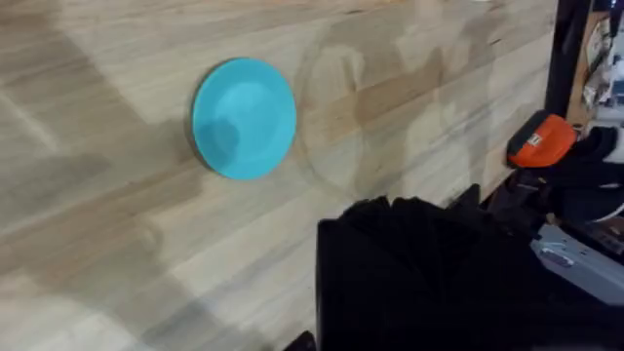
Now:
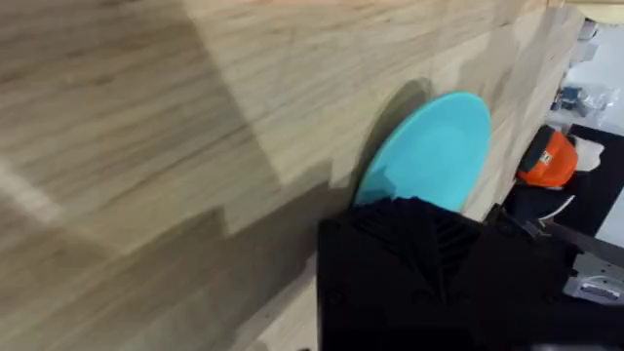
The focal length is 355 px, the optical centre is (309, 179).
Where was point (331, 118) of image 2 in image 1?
[146, 65]
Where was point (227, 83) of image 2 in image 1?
[58, 40]
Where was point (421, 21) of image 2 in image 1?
[220, 12]
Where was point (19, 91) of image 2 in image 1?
out of view
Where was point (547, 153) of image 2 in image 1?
[537, 135]
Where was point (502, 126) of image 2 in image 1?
[423, 100]
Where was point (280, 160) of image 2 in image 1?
[109, 84]
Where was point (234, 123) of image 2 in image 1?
[68, 60]
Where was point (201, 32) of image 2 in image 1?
[37, 18]
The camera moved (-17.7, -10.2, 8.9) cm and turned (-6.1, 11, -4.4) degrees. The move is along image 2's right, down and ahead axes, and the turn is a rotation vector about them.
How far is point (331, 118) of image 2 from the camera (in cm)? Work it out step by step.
Same point in image 1: (146, 65)
Lens distortion: small
Corrected for the turn = (146, 65) rotated by (6.1, -11, 4.4) degrees = (57, -13)
Parallax in x = 57 - 331 = -274 px
Pixels from centre = 57 - 309 = -252 px
Depth = (focal length × move right - pixels from centre × move ahead) / parallax = (355 × (-17.7) - (-252) × 8.9) / (-274) = (-6283.5 - (-2242.8)) / (-274) = -4040.7 / (-274) = 14.7 cm
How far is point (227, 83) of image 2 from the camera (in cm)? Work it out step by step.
Same point in image 1: (58, 40)
Lens distortion: small
Corrected for the turn = (58, 40) rotated by (6.1, -11, 4.4) degrees = (-66, -64)
Parallax in x = -66 - 227 = -293 px
Pixels from centre = -66 - 309 = -375 px
Depth = (focal length × move right - pixels from centre × move ahead) / parallax = (355 × (-17.7) - (-375) × 8.9) / (-293) = (-6283.5 - (-3337.5)) / (-293) = -2946 / (-293) = 10.1 cm
